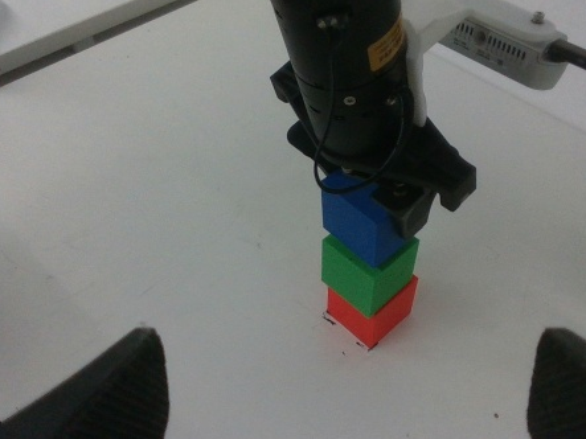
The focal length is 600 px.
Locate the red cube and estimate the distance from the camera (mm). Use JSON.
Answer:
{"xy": [390, 319], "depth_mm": 469}

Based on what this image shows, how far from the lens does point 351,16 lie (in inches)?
9.07

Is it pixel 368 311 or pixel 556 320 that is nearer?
pixel 368 311

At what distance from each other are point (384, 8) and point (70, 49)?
67.6cm

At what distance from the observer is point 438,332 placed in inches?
19.09

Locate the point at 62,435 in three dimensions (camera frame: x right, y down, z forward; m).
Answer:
(-0.030, 0.028, 0.079)

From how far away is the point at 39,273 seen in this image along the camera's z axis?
52.7cm

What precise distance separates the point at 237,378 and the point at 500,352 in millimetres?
209

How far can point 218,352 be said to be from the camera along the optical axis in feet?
1.56

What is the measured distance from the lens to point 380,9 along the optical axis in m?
0.23

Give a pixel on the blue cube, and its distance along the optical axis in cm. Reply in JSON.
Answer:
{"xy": [367, 225], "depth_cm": 36.4}

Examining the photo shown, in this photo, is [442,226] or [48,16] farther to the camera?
[48,16]

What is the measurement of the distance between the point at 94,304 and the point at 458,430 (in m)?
0.31

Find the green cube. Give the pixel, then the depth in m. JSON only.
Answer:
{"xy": [367, 274], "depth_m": 0.406}

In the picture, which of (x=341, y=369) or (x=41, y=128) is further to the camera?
(x=41, y=128)

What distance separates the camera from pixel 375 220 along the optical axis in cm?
35.6

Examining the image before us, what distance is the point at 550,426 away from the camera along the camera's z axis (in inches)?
4.28

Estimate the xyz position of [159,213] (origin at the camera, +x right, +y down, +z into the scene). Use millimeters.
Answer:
(-127, -6, 573)

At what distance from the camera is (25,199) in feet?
1.92

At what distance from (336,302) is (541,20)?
0.26 meters
